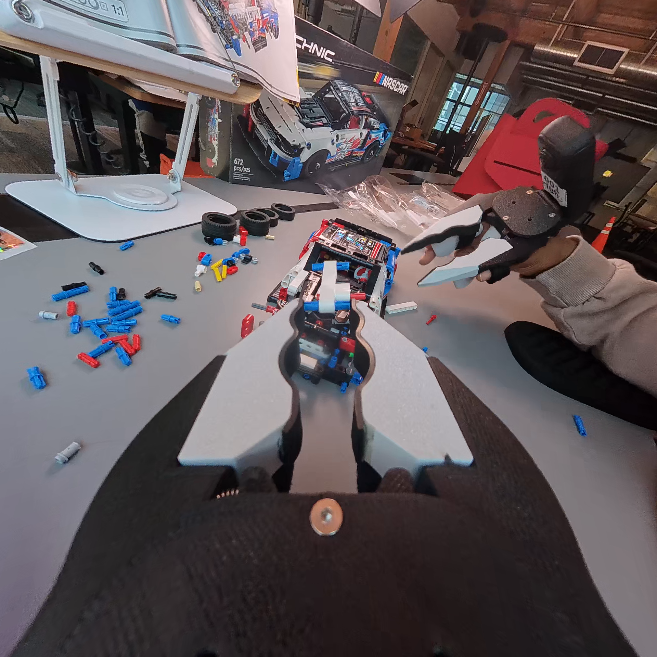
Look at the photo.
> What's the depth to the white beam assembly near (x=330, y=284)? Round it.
15 centimeters.
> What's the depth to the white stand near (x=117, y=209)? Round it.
34 centimeters.
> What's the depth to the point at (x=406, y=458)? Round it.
6 centimeters.
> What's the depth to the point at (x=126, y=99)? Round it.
141 centimeters.
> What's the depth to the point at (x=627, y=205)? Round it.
464 centimeters.
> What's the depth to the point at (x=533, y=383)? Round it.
32 centimeters.
